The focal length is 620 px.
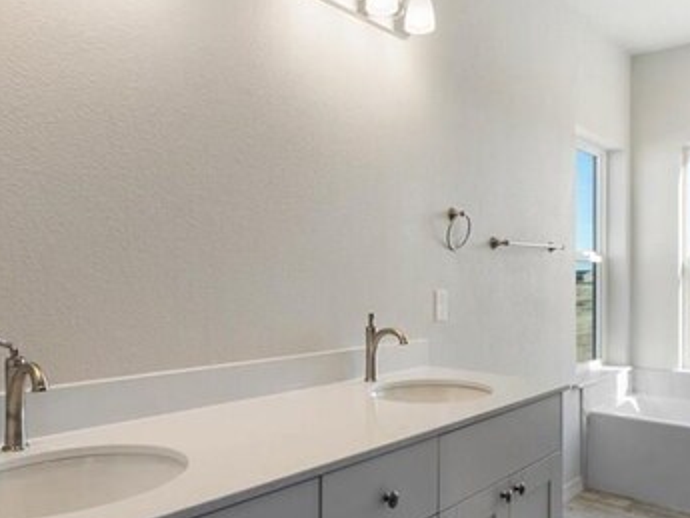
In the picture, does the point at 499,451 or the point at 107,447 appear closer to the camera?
the point at 107,447

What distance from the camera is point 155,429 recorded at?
130 centimetres

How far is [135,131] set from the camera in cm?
142

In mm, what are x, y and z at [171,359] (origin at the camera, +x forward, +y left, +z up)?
(1457, 413, -240)

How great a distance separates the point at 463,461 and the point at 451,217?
115 cm

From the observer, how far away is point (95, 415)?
1289 mm

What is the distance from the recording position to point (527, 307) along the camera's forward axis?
9.43 ft

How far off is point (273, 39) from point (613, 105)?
2773 millimetres

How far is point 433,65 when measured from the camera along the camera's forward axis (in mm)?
2324

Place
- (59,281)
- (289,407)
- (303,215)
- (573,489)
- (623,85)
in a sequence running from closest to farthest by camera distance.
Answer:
(59,281)
(289,407)
(303,215)
(573,489)
(623,85)

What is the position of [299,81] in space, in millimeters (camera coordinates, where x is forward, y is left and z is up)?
(1813, 133, 510)

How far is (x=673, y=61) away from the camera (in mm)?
3872

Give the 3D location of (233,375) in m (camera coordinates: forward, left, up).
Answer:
(1.57, 0.29, -0.30)

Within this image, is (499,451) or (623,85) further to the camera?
(623,85)

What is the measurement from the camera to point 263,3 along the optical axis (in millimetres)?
1719

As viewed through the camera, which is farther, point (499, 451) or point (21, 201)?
point (499, 451)

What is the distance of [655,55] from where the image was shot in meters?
3.94

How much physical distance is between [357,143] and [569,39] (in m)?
1.90

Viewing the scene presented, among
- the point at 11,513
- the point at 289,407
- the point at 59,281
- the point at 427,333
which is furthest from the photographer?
the point at 427,333

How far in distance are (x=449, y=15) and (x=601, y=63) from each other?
1656 millimetres

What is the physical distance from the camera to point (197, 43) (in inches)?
61.2

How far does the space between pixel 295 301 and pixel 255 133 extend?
1.57 feet

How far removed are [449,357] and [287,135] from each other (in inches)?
42.7
